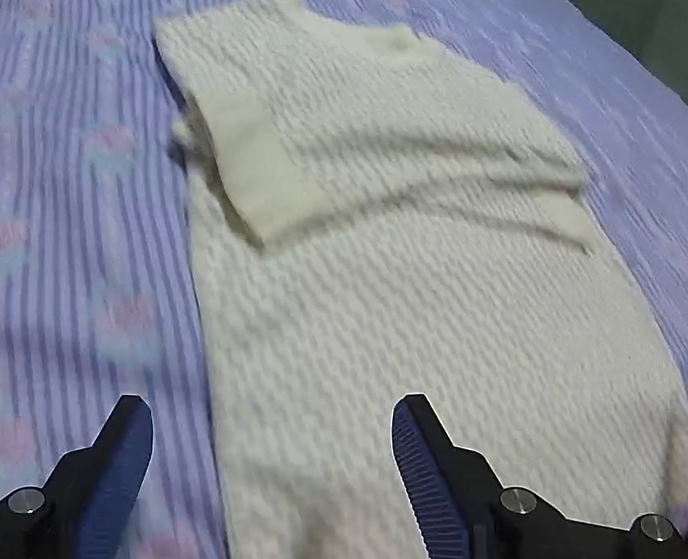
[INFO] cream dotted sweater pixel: (407, 245)
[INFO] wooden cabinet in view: false
